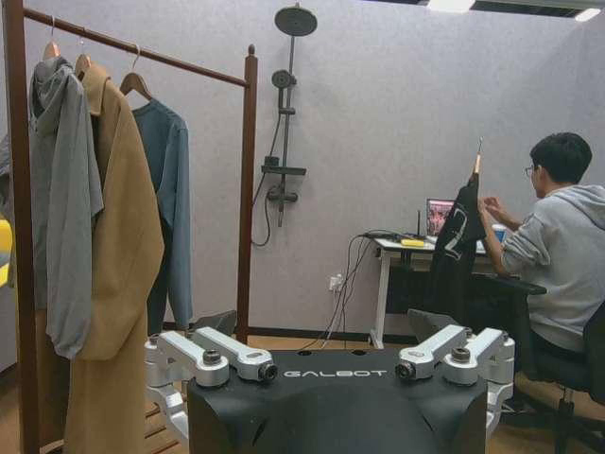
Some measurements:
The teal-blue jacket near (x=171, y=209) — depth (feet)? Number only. 3.5
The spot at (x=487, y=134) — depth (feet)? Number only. 7.9
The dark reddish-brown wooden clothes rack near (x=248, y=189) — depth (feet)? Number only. 5.0
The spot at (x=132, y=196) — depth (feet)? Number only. 3.0
